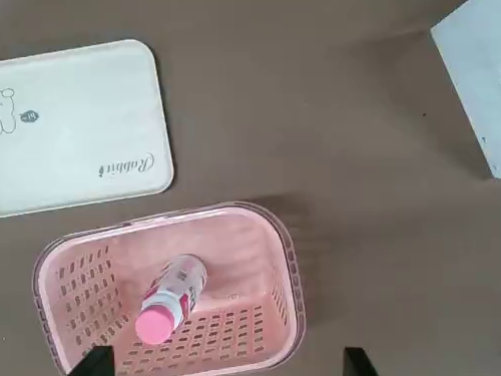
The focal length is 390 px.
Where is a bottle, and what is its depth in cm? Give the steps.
Pixel: (170, 300)
Opposite edges: (150, 287), (191, 311)
Size in pixels = sqrt((191 - 150)^2 + (311 - 287)^2) = 48 px
Physical size: about 5.6 cm
Distance from the camera = focal length * physical size / size in pixels = 390 * 5.6 / 48 = 45.5 cm
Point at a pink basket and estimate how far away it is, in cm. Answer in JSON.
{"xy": [282, 292], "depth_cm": 47.0}
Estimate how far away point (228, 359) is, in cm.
47.3
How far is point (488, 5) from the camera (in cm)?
42.6
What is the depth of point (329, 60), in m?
0.558
